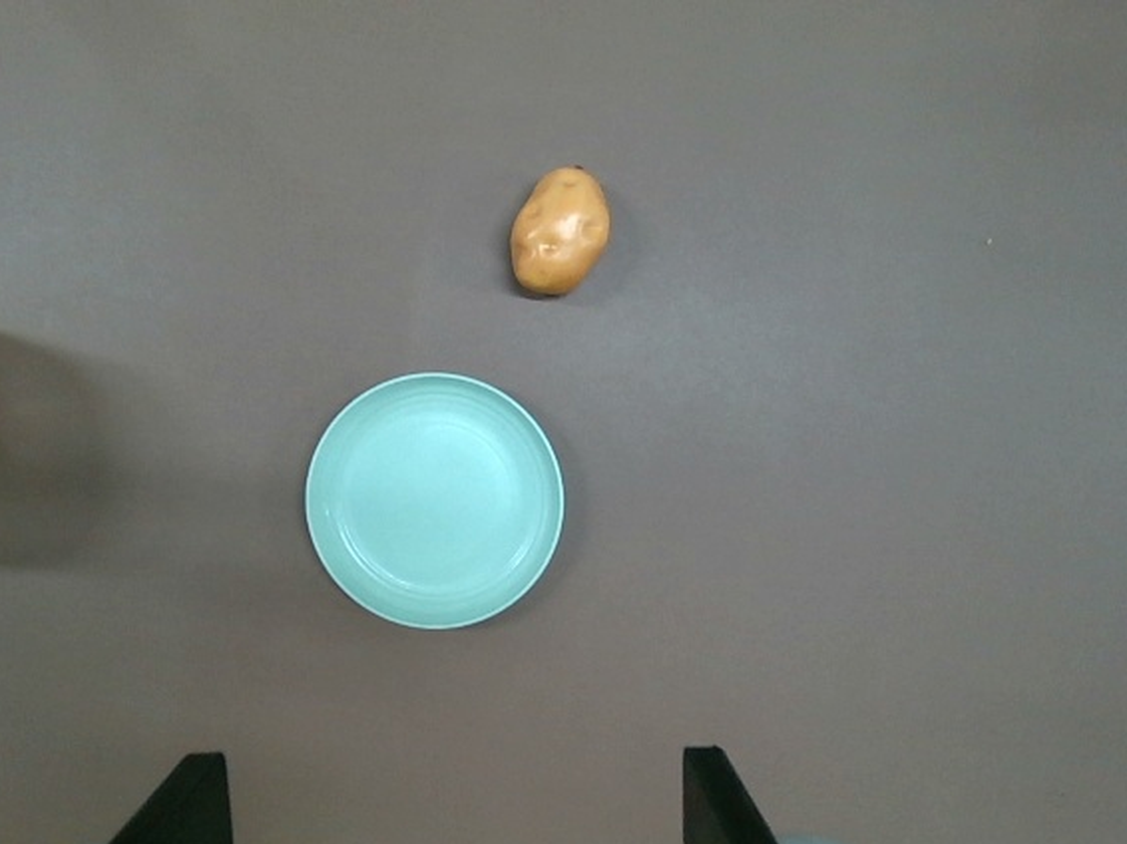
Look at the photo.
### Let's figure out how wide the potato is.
I'd say 0.066 m.

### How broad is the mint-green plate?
I'd say 0.196 m.

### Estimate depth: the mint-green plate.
The mint-green plate sits about 0.604 m away.

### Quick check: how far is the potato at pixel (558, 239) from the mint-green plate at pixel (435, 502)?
Best guess: 0.219 m.

